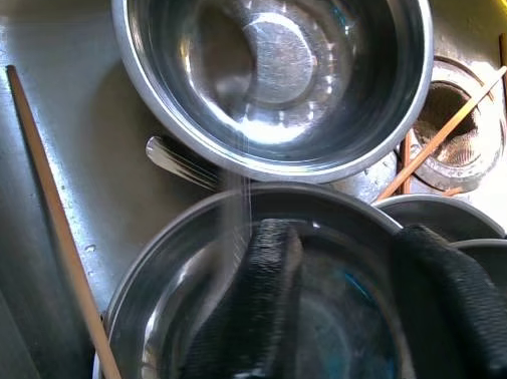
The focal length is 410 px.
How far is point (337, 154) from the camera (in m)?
0.219
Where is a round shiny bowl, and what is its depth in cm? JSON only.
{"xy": [336, 76], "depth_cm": 25.1}
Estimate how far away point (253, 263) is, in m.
0.075
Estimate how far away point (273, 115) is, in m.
0.237
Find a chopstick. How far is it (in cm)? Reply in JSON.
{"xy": [475, 99], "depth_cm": 32.0}
